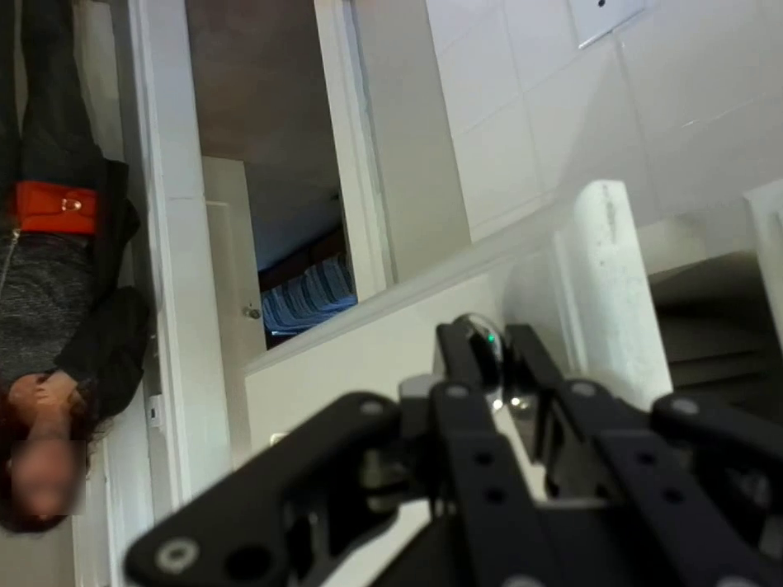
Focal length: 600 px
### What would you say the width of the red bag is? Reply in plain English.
Width-wise, the red bag comes in at 0.12 m.

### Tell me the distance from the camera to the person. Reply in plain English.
The distance between the camera and the person comes out to 1.49 m.

